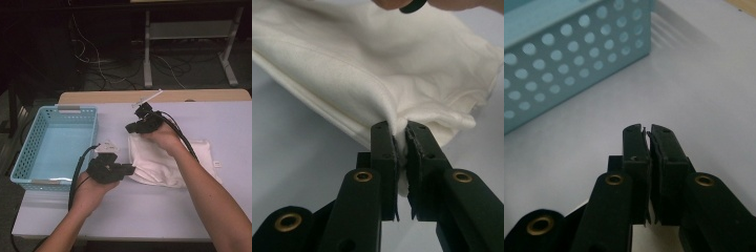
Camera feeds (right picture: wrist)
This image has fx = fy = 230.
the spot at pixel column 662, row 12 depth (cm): 27.1
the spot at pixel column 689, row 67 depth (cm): 22.5
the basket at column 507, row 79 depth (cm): 16.5
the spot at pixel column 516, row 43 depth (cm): 14.9
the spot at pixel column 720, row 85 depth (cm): 21.0
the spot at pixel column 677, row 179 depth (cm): 7.7
